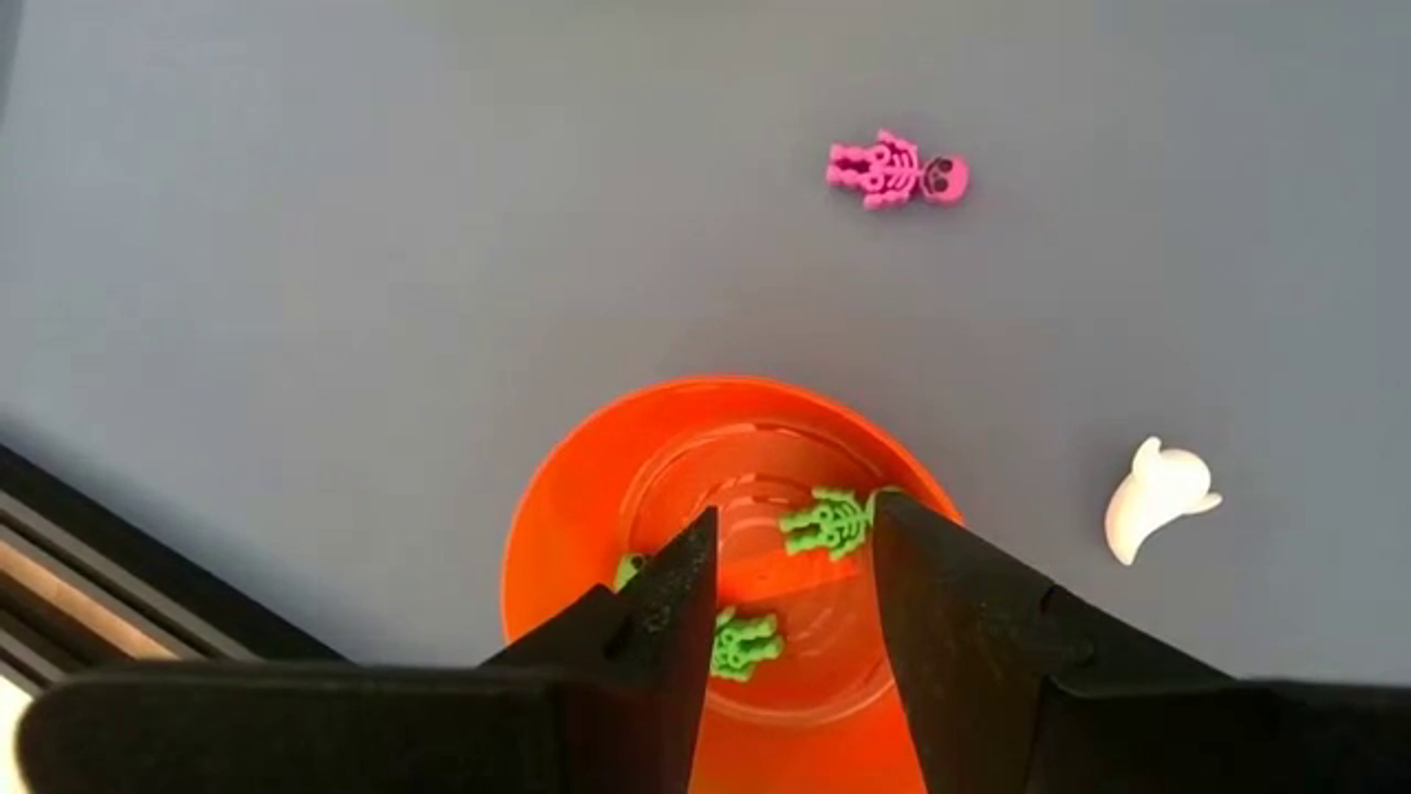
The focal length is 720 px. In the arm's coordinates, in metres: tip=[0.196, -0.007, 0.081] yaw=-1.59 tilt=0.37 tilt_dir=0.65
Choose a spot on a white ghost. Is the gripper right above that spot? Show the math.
White ghost: at (1162, 492)
Going straight down, the gripper lands at: (824, 456)
Offset right in the image: about 0.080 m
Offset up in the image: about -0.006 m
Image right, in the arm's axes = (cos(yaw), sin(yaw)) = (cos(-1.59), sin(-1.59)) = (-0.019, -1.000)
Image up, in the arm's axes = (-sin(yaw), cos(yaw)) = (1.000, -0.019)
Move = offset right * image right + offset up * image up = 0.080 * (-0.019, -1.000) + (-0.006) * (1.000, -0.019) = (-0.008, -0.080) m
New position = tip + move = (0.196, -0.007) + (-0.008, -0.080) = (0.188, -0.087) m
Length of the move = sqrt((-0.008)^2 + (-0.080)^2) = 0.080 m
Lined up (within 0.02 m)? 0.080 >= 0.02, so no
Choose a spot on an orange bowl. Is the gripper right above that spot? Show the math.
Orange bowl: at (728, 442)
Going straight down, the gripper lands at: (824, 456)
Offset right in the image: about -0.026 m
Offset up in the image: about 0.003 m
Image right, in the arm's axes = (cos(yaw), sin(yaw)) = (cos(-1.59), sin(-1.59)) = (-0.019, -1.000)
Image up, in the arm's axes = (-sin(yaw), cos(yaw)) = (1.000, -0.019)
Move = offset right * image right + offset up * image up = -0.026 * (-0.019, -1.000) + 0.003 * (1.000, -0.019) = (0.003, 0.026) m
New position = tip + move = (0.196, -0.007) + (0.003, 0.026) = (0.199, 0.019) m
Length of the move = sqrt(0.003^2 + 0.026^2) = 0.026 m
Lined up (within 0.02 m)? 0.026 >= 0.02, so no
